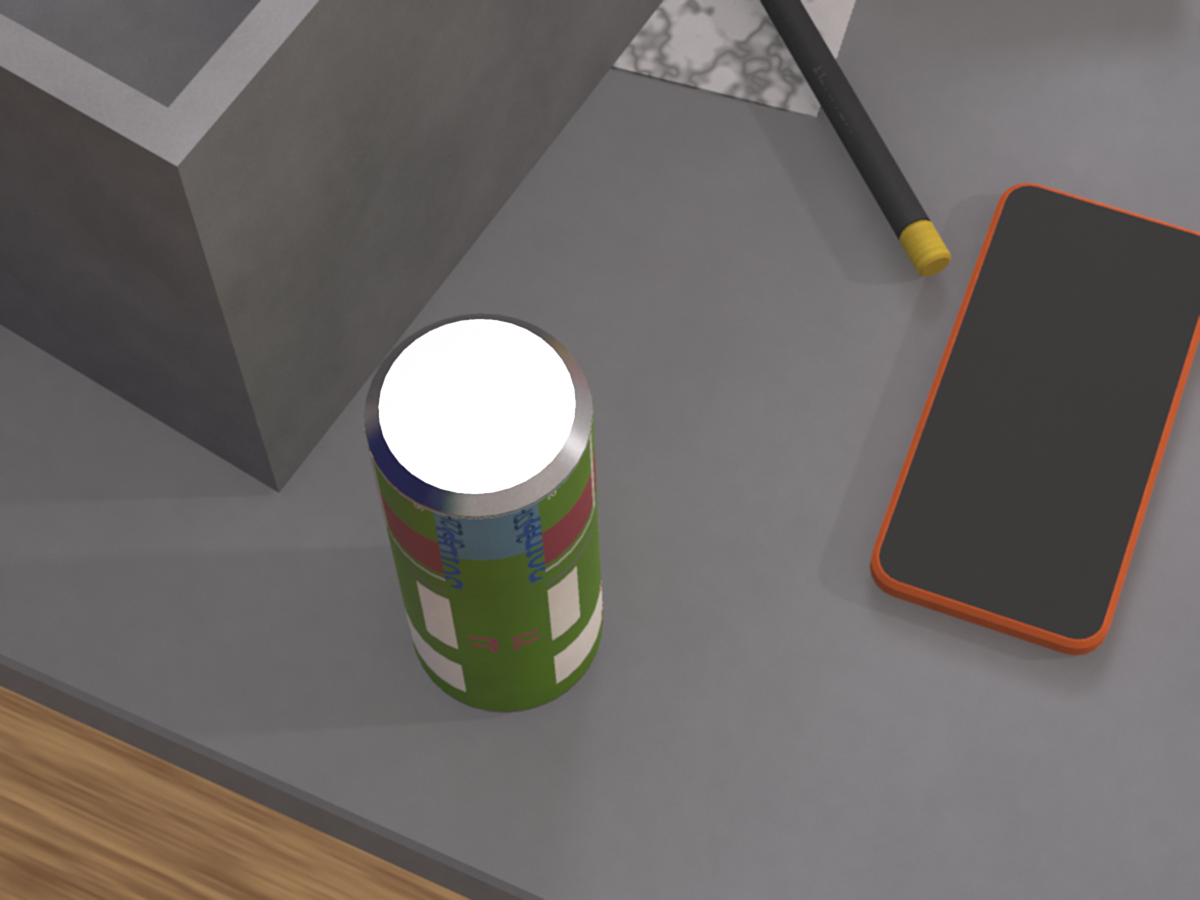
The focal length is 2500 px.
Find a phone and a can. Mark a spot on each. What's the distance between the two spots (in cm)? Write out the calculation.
Phone: at (1046, 421), depth ≈ 71.2 cm
Can: at (490, 507), depth ≈ 56.7 cm
Gap across the image ≈ 15.3 cm
Depth gap = 71.2 − 56.7 = 14.5 cm
Total distance = √(gap across the image² + depth gap²) = √(15.3² + 14.5²) = 21.1 cm
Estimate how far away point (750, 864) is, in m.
0.664
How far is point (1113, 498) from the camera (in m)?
0.701
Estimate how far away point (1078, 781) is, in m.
0.673
